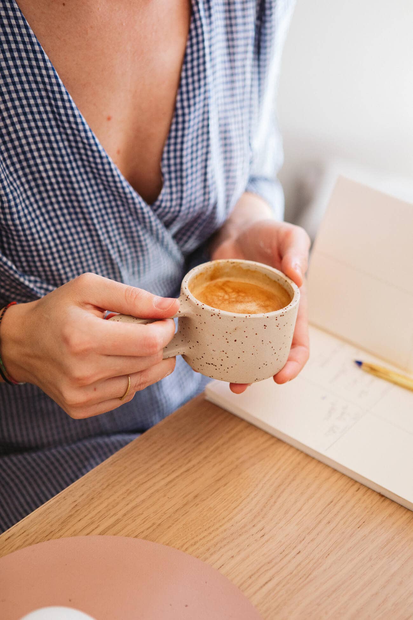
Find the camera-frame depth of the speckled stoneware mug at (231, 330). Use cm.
About 46.5 cm.
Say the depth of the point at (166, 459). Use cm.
About 50.1 cm.
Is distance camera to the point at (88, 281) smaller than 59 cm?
Yep.
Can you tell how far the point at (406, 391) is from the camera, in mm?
About 567 mm.
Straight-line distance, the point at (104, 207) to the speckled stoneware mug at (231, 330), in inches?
About 7.3 in.
